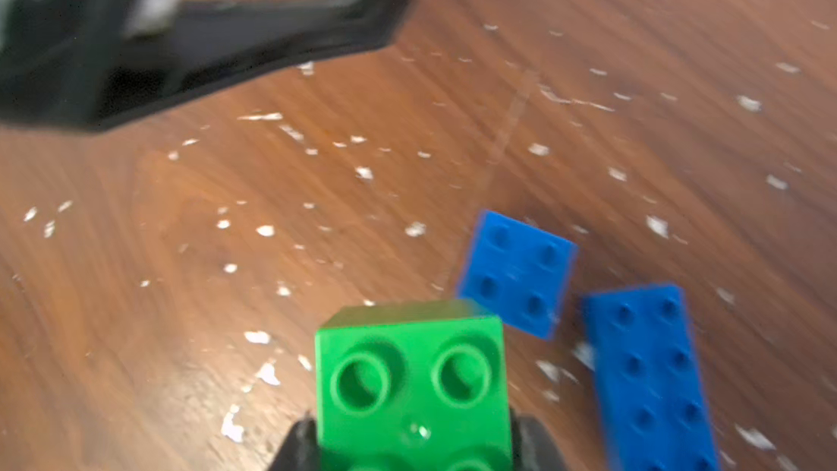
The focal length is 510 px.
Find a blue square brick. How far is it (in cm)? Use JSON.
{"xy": [520, 262], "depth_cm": 17.3}
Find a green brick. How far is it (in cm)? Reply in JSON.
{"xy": [413, 427], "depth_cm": 8.5}
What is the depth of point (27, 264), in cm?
22.6
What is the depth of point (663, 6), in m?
0.233
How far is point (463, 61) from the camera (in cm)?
23.3
